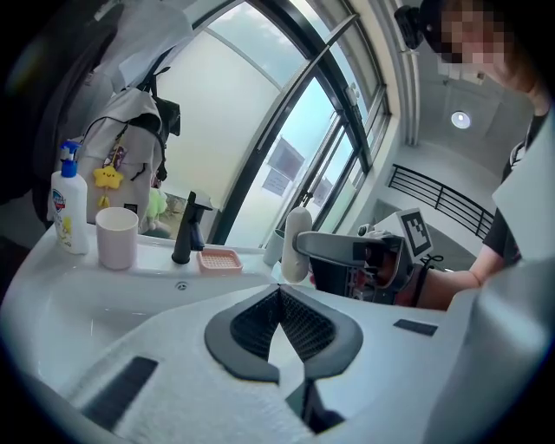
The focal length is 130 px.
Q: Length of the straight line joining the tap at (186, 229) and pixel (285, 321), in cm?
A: ~25.8 cm
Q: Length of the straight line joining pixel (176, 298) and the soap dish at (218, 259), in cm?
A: ~14.8 cm
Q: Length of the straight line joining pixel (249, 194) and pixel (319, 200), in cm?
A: ~122.8 cm
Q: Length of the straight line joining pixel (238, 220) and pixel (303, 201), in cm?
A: ~88.1 cm
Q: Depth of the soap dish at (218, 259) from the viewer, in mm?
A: ~339 mm
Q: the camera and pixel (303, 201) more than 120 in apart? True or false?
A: false
